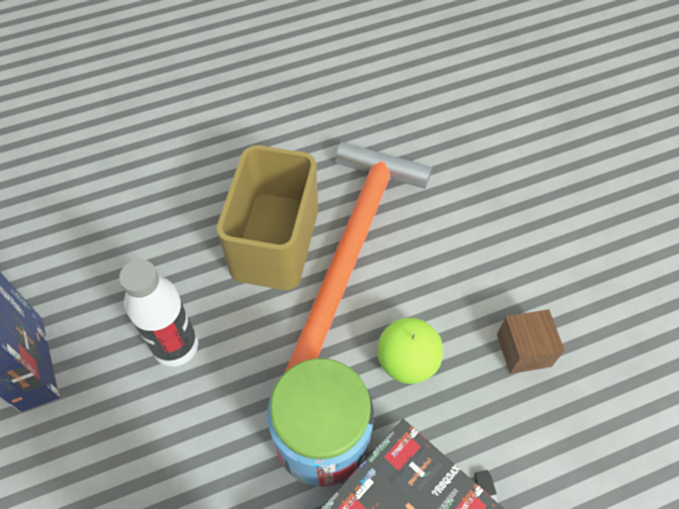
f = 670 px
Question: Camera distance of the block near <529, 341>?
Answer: Approximately 25.1 in.

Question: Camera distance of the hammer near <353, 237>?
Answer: Approximately 28.3 in.

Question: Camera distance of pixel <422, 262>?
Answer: Approximately 28.9 in.

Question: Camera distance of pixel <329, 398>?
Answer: Approximately 21.5 in.

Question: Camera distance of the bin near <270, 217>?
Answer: Approximately 29.9 in.

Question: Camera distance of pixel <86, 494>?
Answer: Approximately 23.9 in.

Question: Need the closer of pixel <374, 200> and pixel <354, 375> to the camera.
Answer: It looks like pixel <354, 375> is nearer.

